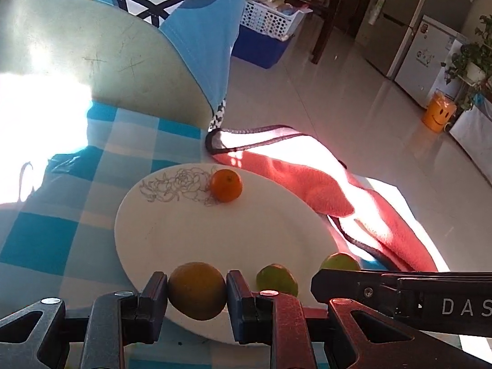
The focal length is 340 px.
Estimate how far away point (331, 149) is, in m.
1.242
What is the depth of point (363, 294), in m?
0.140
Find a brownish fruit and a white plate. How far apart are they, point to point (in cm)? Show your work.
Brownish fruit: at (197, 288), depth: about 13.8 cm
White plate: at (170, 221), depth: about 29.5 cm
Difference across the image: about 3.0 cm
Depth difference = 29.5 - 13.8 = 15.7 cm
Total distance = sqrt(difference across the image^2 + depth difference^2) = sqrt(3.0^2 + 15.7^2) = 16.0 cm
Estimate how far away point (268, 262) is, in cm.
28.7
